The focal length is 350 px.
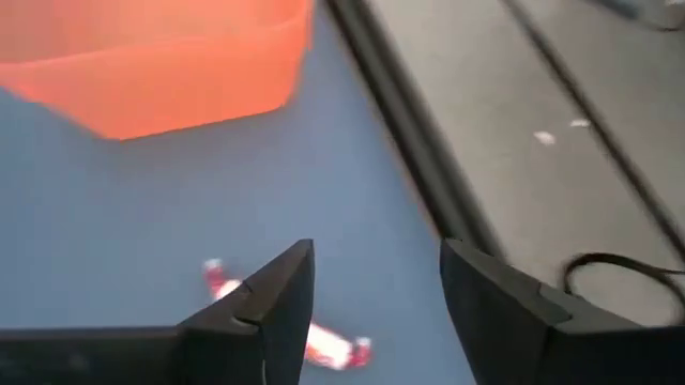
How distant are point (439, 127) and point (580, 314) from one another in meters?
0.138

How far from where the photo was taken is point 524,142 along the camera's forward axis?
0.213 meters

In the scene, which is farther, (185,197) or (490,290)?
(185,197)

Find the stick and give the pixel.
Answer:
[310,337]

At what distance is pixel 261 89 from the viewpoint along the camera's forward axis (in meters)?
0.166

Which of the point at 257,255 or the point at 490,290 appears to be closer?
the point at 490,290

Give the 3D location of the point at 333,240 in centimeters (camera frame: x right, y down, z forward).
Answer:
(-0.6, 2.4, 18.0)

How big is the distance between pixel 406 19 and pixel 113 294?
0.236 meters

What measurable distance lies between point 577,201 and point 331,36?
182 mm

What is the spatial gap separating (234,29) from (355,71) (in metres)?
0.078

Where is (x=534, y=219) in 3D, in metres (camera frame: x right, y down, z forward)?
(0.108, 0.015, 0.196)

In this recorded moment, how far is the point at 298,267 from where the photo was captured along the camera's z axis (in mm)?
83

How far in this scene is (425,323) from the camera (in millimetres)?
172

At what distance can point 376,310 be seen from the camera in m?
0.171

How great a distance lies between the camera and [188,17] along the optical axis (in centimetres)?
21.0

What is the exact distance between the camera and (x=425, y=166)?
6.99 inches

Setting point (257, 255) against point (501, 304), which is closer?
point (501, 304)

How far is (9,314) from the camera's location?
0.151 metres
